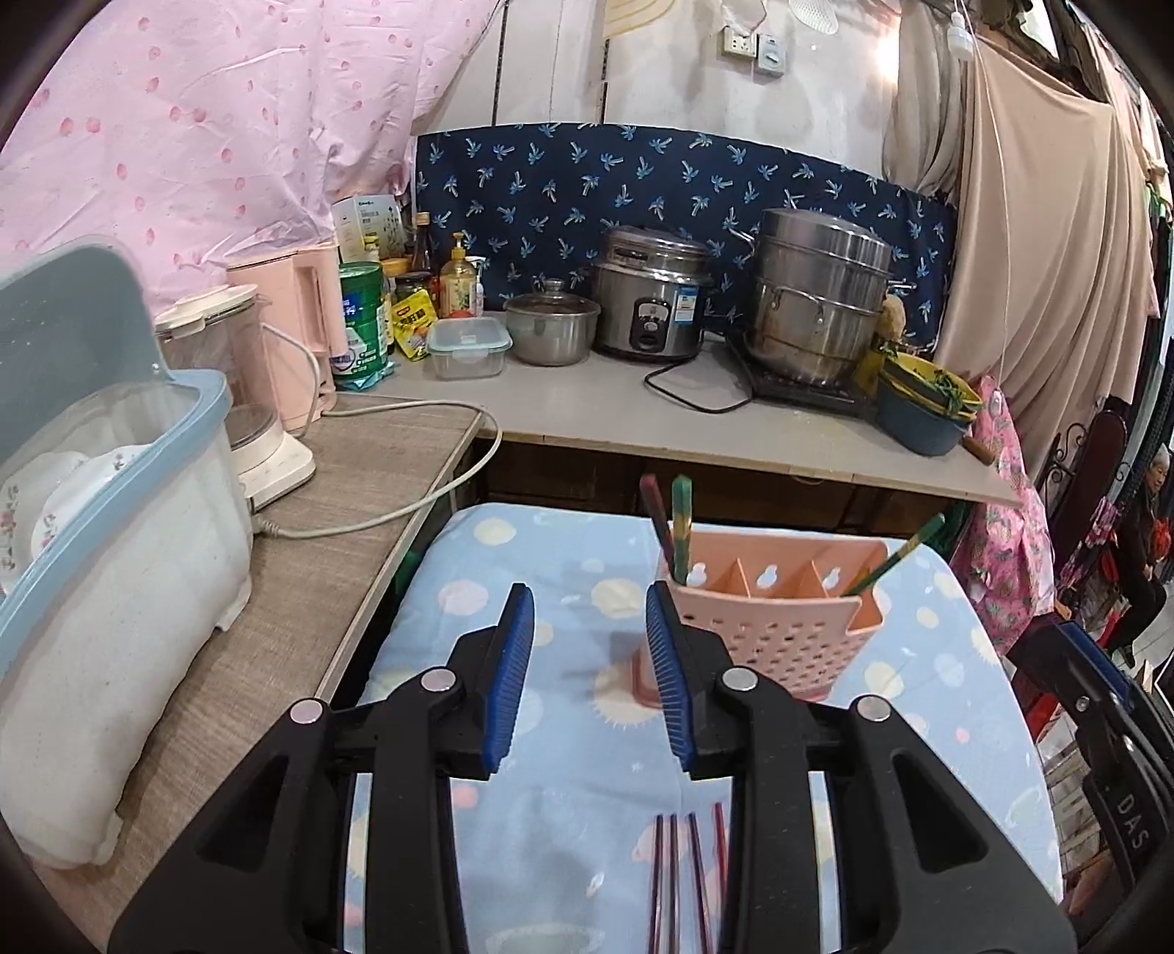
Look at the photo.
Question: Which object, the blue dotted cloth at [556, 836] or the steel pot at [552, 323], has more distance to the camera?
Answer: The steel pot.

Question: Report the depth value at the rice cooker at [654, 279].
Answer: 78.7 cm.

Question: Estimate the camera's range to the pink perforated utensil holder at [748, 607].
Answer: 25.9 cm.

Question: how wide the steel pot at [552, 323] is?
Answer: 17.1 cm.

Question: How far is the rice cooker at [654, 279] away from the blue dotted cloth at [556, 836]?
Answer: 83.9 cm.

